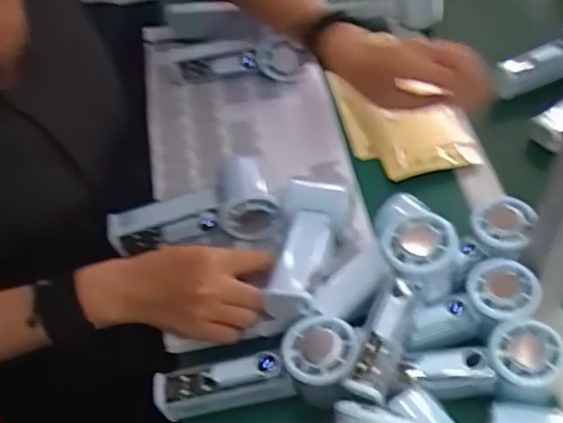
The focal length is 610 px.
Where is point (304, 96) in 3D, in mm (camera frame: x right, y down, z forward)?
(32, -139, 770)

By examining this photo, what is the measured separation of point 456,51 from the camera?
1.809 ft

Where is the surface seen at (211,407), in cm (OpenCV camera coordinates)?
(-5.3, 15.2, 47.3)

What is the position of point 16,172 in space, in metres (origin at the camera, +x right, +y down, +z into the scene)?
(-0.218, -0.029, 0.569)

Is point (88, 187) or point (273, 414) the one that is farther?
point (88, 187)

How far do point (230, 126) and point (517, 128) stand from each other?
1.124 ft

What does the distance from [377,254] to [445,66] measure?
0.190m

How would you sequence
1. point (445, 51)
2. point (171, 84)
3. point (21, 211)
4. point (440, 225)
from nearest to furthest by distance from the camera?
point (440, 225), point (445, 51), point (21, 211), point (171, 84)

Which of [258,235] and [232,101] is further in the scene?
[232,101]

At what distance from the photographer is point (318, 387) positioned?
435 mm

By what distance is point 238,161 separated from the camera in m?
0.594

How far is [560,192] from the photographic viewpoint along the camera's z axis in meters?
0.433

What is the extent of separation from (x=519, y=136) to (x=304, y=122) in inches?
10.64

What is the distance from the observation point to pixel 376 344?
428 millimetres

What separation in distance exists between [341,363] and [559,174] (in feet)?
0.704

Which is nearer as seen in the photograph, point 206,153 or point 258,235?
point 258,235

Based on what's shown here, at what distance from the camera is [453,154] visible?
0.658 meters

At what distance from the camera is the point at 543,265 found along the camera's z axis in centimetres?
47.8

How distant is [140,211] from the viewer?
23.37 inches

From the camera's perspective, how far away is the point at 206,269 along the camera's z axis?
1.644ft

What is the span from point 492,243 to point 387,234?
4.28 inches

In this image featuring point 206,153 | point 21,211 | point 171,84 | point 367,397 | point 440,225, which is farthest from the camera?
point 171,84

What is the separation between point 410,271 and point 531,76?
41.0cm
